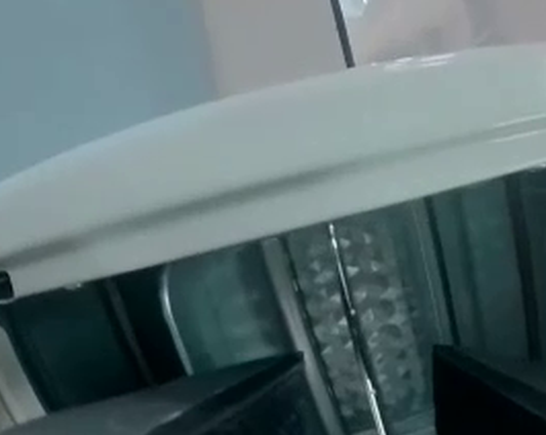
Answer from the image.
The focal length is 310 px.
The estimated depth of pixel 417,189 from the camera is 5.7 centimeters.
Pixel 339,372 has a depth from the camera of 32.2 centimeters.
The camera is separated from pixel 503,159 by 5.2 centimeters.
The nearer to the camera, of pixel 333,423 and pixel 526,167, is pixel 526,167.
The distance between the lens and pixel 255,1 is 48.8 centimeters.
